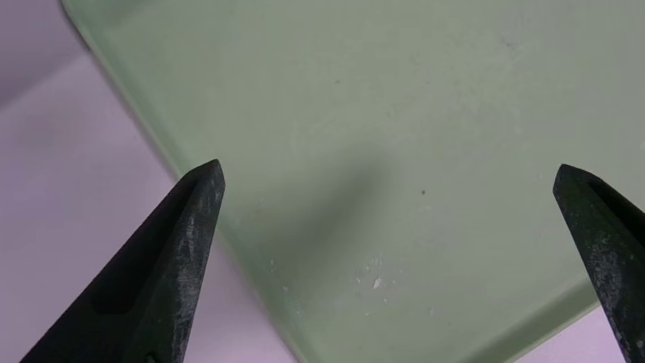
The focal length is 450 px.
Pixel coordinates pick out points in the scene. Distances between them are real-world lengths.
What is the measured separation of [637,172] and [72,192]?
0.267m

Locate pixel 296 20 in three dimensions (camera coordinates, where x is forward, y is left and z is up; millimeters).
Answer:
(207, 11, 74)

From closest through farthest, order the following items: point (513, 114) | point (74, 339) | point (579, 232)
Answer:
1. point (74, 339)
2. point (579, 232)
3. point (513, 114)

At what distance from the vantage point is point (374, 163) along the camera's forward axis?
206mm

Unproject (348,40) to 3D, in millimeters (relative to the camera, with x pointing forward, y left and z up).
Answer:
(206, -12, 65)

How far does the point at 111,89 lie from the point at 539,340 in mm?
232

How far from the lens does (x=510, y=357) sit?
0.201 m

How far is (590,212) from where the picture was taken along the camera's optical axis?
0.316ft

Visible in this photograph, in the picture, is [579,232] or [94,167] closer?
[579,232]

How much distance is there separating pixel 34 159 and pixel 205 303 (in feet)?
0.340

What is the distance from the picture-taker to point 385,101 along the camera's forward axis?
0.206 metres

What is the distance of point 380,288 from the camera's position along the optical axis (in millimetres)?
207

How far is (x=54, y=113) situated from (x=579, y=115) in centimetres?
24.6

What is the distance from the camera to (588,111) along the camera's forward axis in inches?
7.95

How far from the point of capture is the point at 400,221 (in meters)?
0.206

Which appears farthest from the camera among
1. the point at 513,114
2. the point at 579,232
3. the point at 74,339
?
the point at 513,114

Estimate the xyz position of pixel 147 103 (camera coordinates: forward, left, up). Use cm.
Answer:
(21.0, 7.9, 3.6)

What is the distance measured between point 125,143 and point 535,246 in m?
0.199

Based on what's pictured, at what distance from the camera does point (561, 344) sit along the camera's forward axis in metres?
0.206

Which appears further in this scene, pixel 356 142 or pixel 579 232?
pixel 356 142

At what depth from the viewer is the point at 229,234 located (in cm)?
21.0

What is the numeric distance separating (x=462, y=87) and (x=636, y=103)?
0.276 ft
